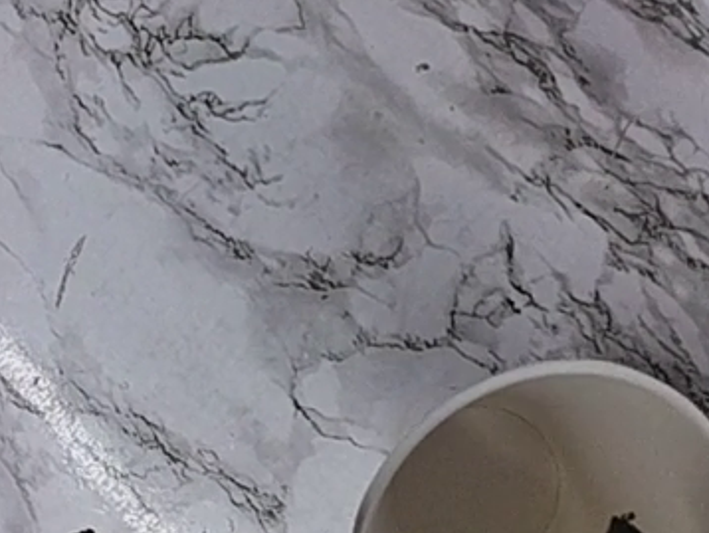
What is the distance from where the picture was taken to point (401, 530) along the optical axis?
22.5cm

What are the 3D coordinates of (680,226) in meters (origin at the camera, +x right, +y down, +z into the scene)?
(0.130, -0.015, 0.252)

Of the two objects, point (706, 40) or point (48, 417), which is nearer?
point (48, 417)

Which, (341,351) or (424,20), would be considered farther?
(424,20)

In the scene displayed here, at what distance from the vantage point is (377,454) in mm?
238

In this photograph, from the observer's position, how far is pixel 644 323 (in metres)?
0.246

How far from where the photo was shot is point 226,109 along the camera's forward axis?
25.8cm

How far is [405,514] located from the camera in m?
0.228

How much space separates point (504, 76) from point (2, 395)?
0.770 feet

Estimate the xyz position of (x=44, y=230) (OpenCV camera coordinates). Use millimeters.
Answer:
(-122, -13, 250)

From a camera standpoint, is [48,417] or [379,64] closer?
[48,417]

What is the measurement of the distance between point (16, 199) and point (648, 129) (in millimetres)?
259

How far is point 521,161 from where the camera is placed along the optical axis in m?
0.256

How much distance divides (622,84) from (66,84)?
232 millimetres

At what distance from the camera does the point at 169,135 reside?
25.6 centimetres

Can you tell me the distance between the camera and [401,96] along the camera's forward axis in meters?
0.259

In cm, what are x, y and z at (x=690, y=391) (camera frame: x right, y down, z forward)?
(13.0, 5.0, 24.2)

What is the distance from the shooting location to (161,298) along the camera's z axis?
0.808 ft

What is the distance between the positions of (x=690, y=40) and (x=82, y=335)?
0.282m

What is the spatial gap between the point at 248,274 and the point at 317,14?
0.109 m

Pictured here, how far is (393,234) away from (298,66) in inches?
3.03
